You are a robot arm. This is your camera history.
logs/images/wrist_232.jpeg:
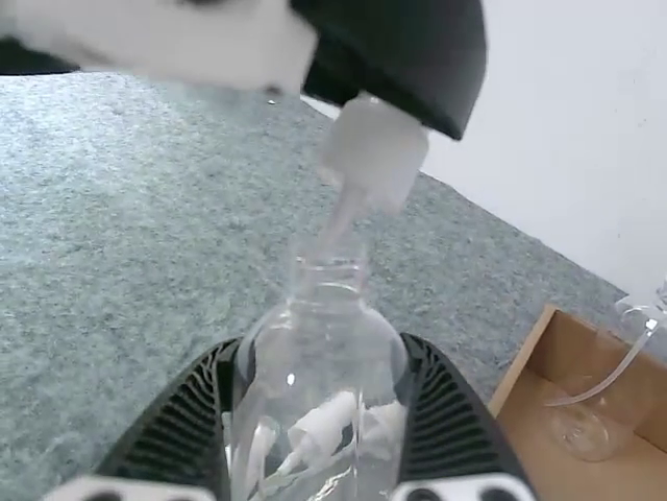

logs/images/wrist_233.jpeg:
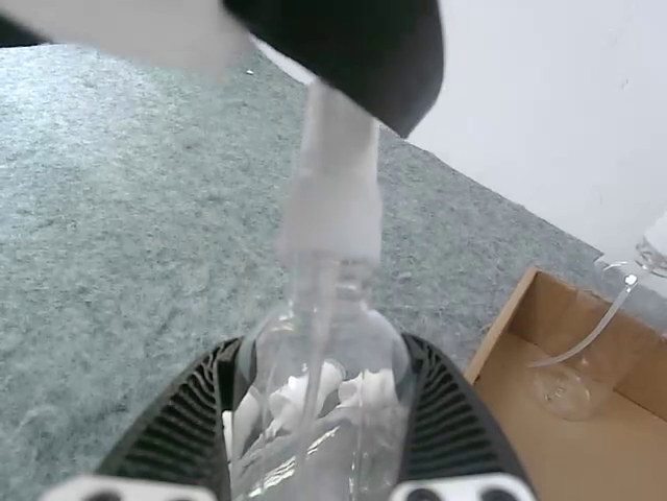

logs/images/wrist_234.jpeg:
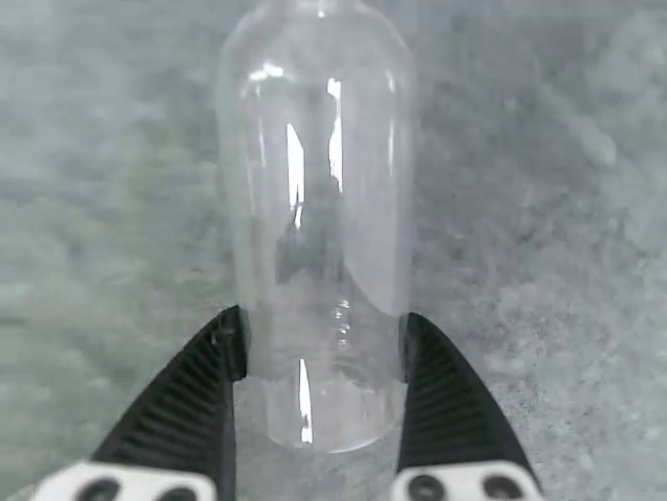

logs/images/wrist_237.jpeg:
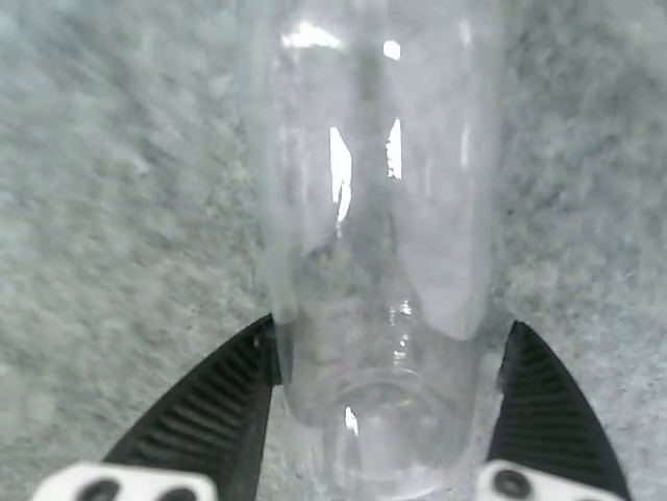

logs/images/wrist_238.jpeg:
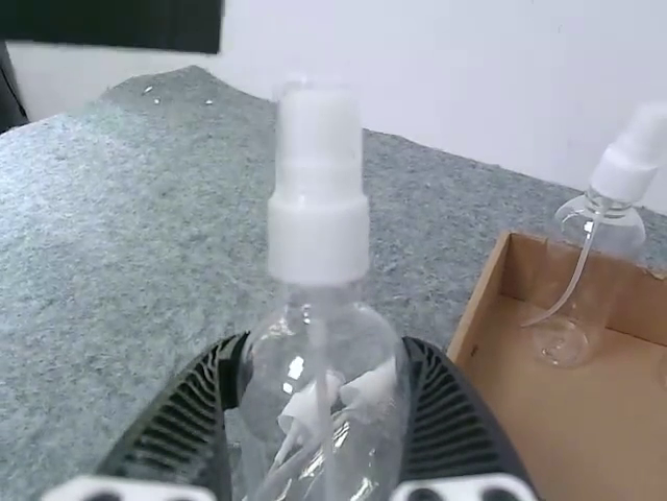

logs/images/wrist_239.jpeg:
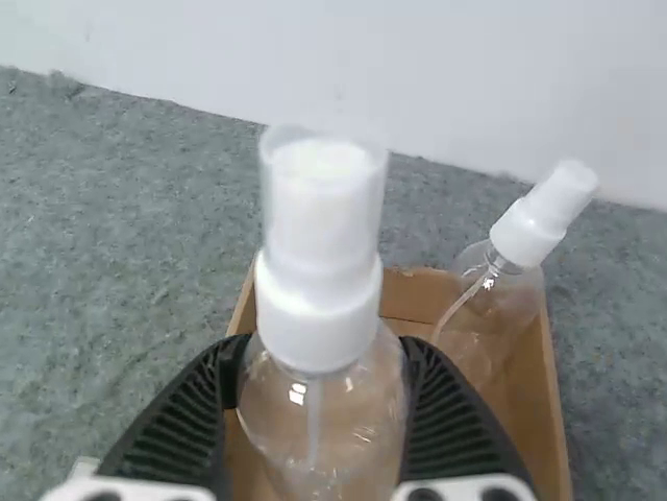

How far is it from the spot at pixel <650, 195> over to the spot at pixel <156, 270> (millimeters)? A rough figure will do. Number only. 390
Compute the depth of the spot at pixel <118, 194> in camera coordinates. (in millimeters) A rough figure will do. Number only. 379
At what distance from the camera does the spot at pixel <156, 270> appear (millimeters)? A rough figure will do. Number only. 339
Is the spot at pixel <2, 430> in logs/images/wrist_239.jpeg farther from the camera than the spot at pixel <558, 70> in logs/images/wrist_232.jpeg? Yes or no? no
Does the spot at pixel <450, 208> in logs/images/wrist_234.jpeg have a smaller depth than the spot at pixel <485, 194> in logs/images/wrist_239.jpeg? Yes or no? yes
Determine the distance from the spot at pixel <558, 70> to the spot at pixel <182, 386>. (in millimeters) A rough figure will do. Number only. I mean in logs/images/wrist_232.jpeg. 411
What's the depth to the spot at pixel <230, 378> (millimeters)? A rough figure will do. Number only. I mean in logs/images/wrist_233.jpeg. 111
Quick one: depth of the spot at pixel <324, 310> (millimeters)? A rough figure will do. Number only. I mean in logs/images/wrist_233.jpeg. 115
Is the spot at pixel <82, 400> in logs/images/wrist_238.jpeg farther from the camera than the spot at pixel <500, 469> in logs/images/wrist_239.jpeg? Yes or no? yes
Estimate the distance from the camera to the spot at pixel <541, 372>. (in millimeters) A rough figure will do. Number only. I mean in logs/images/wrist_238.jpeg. 281
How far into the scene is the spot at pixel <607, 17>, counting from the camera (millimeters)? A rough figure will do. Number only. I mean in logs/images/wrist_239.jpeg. 294
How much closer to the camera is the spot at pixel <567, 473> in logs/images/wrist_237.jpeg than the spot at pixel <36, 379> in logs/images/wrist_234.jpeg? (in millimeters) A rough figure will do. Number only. 74
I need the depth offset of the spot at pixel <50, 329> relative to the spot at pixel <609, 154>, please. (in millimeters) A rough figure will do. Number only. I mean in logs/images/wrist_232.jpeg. -145
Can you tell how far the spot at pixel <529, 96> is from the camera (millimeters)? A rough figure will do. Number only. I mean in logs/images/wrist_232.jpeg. 422
